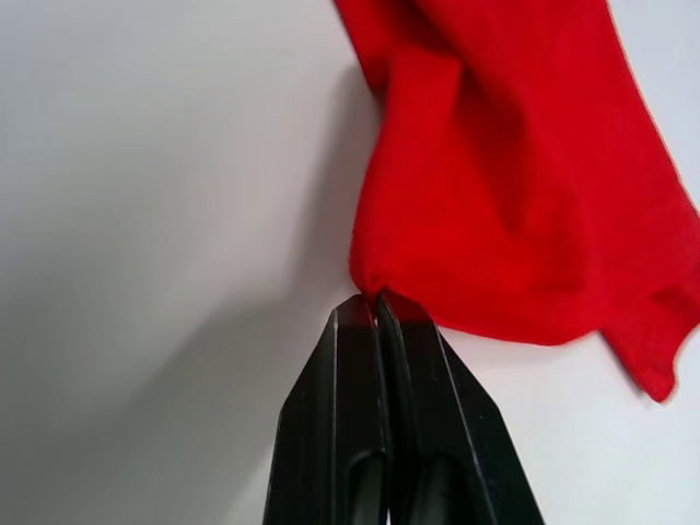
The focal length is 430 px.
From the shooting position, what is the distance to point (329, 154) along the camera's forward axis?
0.407ft

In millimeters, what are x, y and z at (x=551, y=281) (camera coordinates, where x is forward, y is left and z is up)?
(147, -69, -8)

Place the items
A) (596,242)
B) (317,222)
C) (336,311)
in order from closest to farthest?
(336,311), (317,222), (596,242)

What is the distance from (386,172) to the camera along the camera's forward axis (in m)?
0.11

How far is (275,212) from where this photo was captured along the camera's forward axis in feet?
0.36

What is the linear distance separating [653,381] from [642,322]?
0.081 ft

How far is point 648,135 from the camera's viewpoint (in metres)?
0.19

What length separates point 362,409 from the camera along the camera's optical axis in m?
0.06

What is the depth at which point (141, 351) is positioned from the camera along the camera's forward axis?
89mm

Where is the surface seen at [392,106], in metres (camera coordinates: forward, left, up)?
(0.117, -0.011, 0.042)

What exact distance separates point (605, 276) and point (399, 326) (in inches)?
5.10

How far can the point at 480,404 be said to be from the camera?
63mm

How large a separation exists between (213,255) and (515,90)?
0.10 m

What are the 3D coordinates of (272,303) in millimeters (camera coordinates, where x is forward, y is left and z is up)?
(105, 19, -11)

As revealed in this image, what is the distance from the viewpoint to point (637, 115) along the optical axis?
0.612ft

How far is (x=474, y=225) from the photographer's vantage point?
0.451 ft

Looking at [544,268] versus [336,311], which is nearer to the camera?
[336,311]

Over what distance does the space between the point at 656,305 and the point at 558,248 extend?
0.07 m

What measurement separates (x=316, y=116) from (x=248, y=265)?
0.05 meters

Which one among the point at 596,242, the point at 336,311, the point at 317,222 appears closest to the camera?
the point at 336,311

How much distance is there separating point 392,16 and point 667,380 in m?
0.18

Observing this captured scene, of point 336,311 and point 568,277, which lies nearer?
point 336,311
